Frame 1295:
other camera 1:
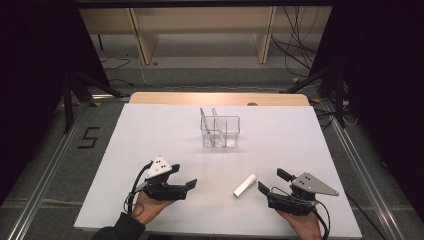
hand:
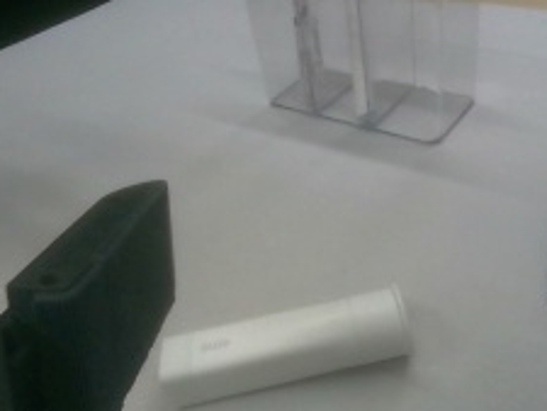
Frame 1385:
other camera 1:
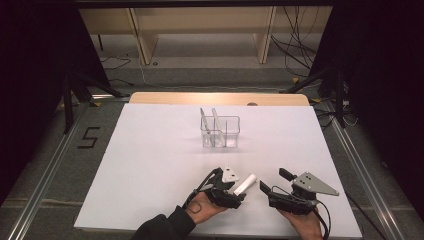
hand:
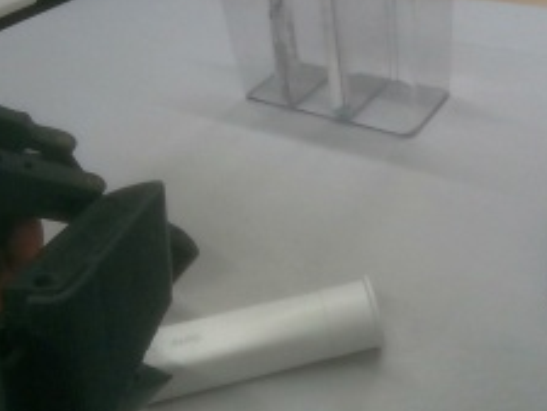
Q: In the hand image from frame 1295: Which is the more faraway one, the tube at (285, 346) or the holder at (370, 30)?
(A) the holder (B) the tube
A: A
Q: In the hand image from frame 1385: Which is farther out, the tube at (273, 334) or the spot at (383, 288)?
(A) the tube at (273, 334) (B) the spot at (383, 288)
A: B
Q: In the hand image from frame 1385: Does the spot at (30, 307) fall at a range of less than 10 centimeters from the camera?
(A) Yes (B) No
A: A
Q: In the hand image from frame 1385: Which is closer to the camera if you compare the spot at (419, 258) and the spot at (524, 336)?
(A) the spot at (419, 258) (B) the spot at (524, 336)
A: B
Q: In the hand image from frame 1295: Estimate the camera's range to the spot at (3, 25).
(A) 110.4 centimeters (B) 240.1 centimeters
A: A
